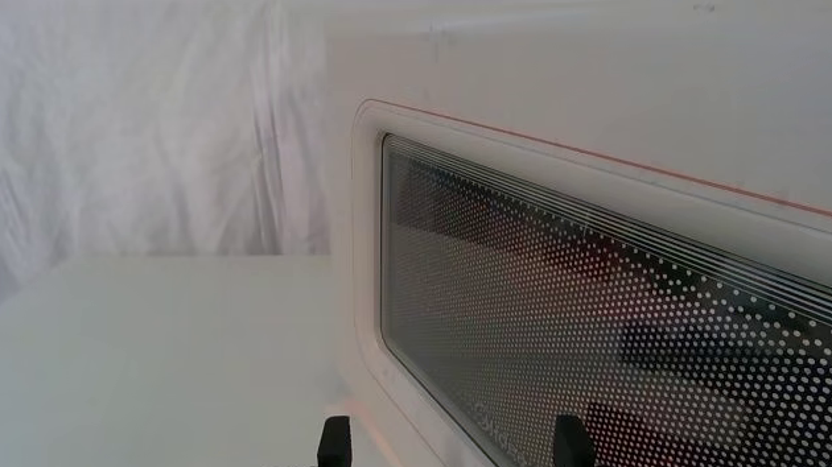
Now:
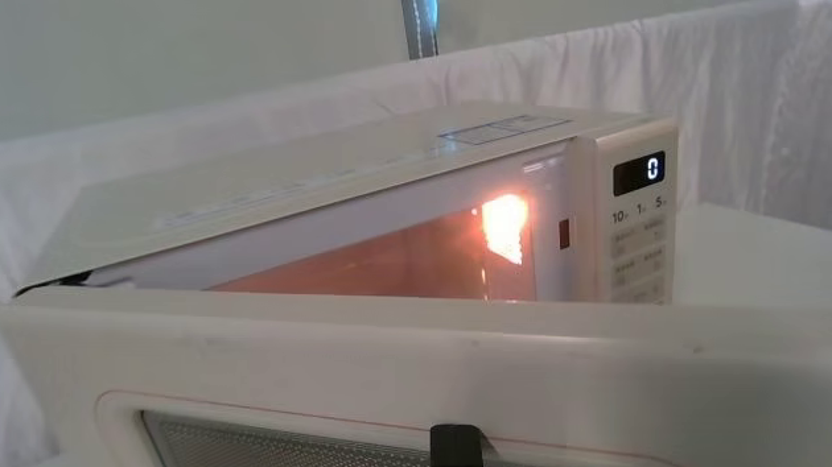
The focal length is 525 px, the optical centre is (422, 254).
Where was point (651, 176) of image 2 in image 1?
out of view
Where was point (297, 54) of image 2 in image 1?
out of view
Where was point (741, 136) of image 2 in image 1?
out of view
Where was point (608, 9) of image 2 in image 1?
out of view
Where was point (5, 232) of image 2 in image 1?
[278, 59]
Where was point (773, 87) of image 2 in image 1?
out of view
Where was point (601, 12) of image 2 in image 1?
out of view
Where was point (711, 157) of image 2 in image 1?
out of view
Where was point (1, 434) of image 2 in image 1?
[221, 230]
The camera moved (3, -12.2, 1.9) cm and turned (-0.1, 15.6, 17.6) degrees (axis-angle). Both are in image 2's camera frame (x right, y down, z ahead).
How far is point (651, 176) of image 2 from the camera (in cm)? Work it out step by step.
Match in image 1: out of view, so can't triangulate
Depth ≈ 38.9 cm
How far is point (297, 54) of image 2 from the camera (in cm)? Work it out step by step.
Match in image 1: out of view, so can't triangulate
Depth ≈ 84.0 cm
